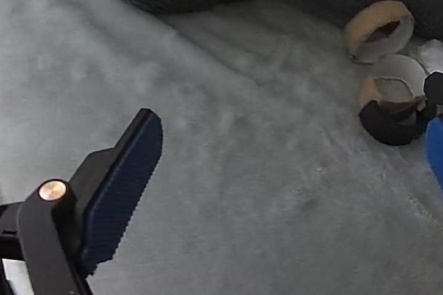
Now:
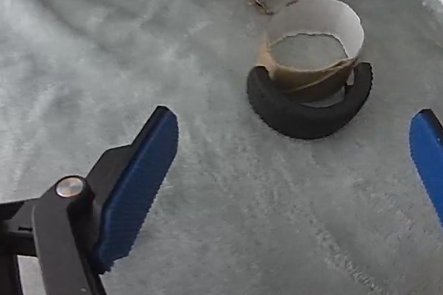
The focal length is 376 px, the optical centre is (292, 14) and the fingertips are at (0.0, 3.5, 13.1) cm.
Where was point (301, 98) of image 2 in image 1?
[394, 119]
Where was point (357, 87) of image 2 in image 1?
[425, 112]
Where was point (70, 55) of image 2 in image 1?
[235, 87]
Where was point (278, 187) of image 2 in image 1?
[385, 172]
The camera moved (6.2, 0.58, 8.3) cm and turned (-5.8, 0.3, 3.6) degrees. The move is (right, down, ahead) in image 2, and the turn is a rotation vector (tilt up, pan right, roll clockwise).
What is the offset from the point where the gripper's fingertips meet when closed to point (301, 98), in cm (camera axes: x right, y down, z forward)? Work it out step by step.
Same point in image 1: (394, 119)
Lens distortion: too large to triangulate
Estimated depth ~ 14.6 cm
Right of the camera = (x - centre x) * depth / focal length = (301 - 292) * 14.6 / 376 = 0.3 cm
Down from the camera = (y - centre y) * depth / focal length = (98 - 14) * 14.6 / 376 = 3.3 cm
Offset = (right, down, depth) - fingertips = (0.3, 3.3, 14.6) - (0.0, 3.5, 13.1) = (0.3, -0.2, 1.5) cm
Is that point where the fingertips would close? no
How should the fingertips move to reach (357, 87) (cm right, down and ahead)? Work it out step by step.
Same point in image 1: (425, 112)
Lens distortion: too large to triangulate
Estimated depth ~ 14.2 cm
Right of the camera = (x - centre x) * depth / focal length = (357 - 292) * 14.2 / 376 = 2.5 cm
Down from the camera = (y - centre y) * depth / focal length = (87 - 14) * 14.2 / 376 = 2.8 cm
Offset = (right, down, depth) - fingertips = (2.5, 2.8, 14.2) - (0.0, 3.5, 13.1) = (2.5, -0.7, 1.1) cm
Is that point where the fingertips would close? maybe
